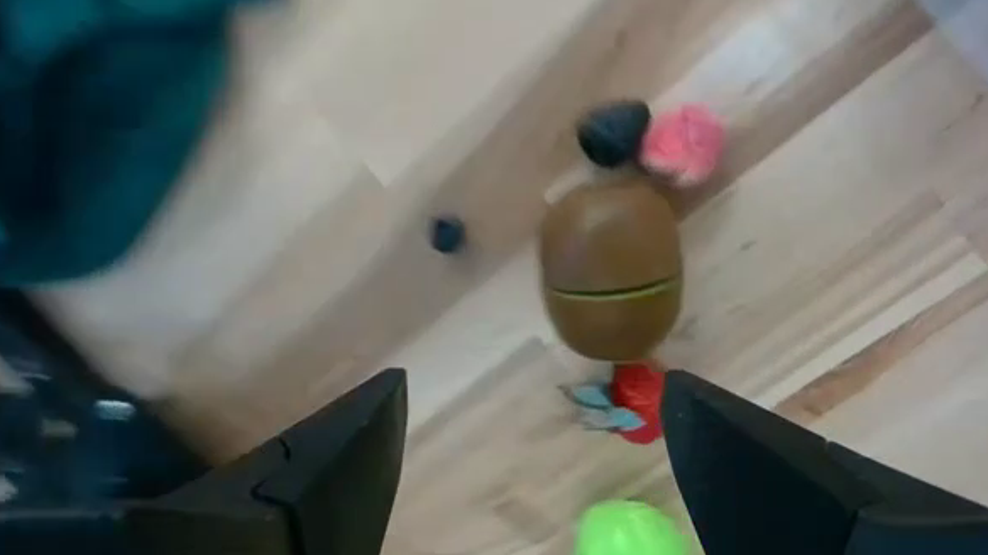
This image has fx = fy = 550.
gripper advance to level with the smooth brown egg-shaped toy kiwi	8.4 cm
finger alignment to the smooth brown egg-shaped toy kiwi	2.8 cm to the right and 1.2 cm up
